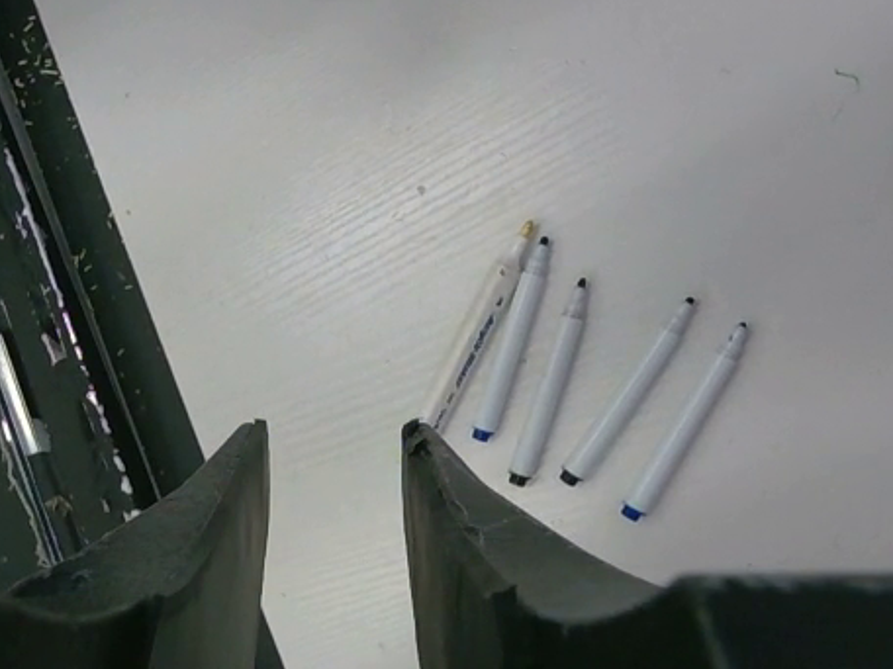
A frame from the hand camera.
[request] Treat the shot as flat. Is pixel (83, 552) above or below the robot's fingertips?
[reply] Pixel (83, 552) appears below the robot's fingertips in the shot.
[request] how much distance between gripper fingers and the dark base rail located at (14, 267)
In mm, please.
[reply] 328 mm in a straight line.
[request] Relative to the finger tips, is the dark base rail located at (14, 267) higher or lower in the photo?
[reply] The dark base rail located at (14, 267) is higher in the photo.
